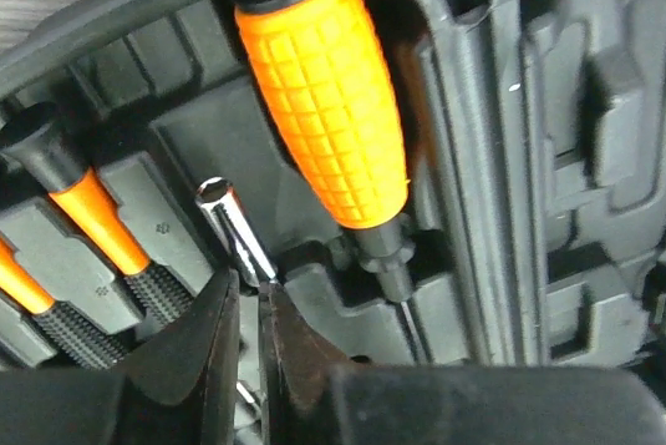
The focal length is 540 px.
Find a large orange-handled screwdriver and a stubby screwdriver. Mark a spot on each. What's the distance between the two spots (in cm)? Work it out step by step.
Large orange-handled screwdriver: at (301, 16), depth ≈ 10.1 cm
Stubby screwdriver: at (34, 141), depth ≈ 11.6 cm
Difference in the image plane ≈ 6.0 cm
Depth difference = 11.6 - 10.1 = 1.5 cm
Distance = √(difference in the image plane² + depth difference²) = √(6.0² + 1.5²) = 6.2 cm
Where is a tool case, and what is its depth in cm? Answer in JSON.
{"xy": [584, 45], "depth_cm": 12.5}
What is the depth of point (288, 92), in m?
0.112
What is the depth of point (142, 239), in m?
0.138
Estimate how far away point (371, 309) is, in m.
0.173
